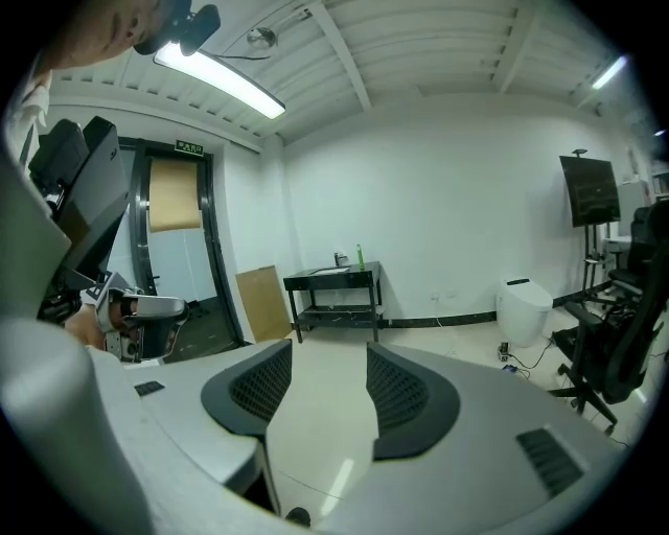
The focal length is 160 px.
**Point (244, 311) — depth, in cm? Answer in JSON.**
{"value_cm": 164.0}

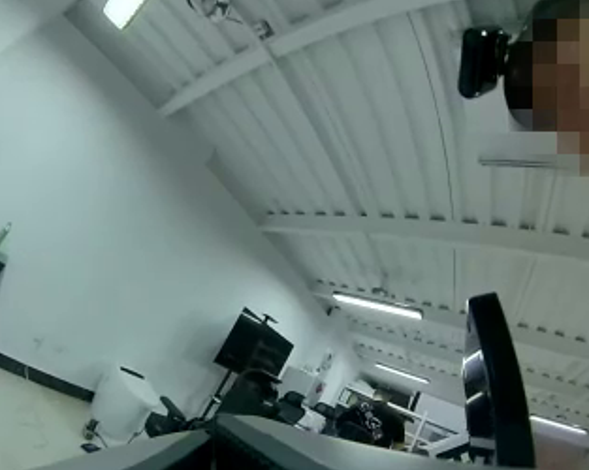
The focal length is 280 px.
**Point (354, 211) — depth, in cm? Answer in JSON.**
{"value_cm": 291.8}

